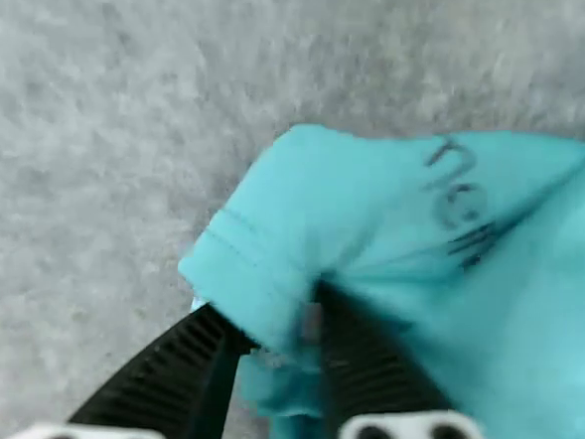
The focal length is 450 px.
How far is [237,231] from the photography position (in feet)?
0.399

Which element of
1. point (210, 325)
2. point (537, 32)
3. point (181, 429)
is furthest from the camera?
point (537, 32)

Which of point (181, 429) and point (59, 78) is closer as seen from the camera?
point (181, 429)

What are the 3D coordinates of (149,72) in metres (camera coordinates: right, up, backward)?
(-0.041, 0.042, -0.128)

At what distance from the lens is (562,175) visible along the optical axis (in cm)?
12.1

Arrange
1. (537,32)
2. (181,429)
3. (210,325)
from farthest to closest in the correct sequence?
(537,32), (210,325), (181,429)

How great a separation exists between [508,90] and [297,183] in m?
0.069

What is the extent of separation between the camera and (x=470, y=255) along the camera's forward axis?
0.126 metres

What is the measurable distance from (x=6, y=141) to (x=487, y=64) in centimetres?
14.1

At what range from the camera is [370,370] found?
0.096m

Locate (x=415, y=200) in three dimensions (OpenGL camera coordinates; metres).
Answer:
(0.033, 0.005, -0.124)

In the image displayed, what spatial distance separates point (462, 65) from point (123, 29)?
3.82 inches

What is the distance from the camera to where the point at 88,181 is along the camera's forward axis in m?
0.132

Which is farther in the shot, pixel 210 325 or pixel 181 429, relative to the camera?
pixel 210 325

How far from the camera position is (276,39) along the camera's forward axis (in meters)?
0.129

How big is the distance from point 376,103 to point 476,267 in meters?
0.054

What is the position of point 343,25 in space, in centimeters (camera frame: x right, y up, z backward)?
(1.4, 5.5, -12.9)

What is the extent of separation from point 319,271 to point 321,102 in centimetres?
4.9

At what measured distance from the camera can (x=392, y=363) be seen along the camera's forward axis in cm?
9.8

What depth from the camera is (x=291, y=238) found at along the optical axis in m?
0.122

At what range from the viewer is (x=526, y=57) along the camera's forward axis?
13.5 cm

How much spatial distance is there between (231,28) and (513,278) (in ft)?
0.331

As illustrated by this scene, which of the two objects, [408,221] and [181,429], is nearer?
[181,429]
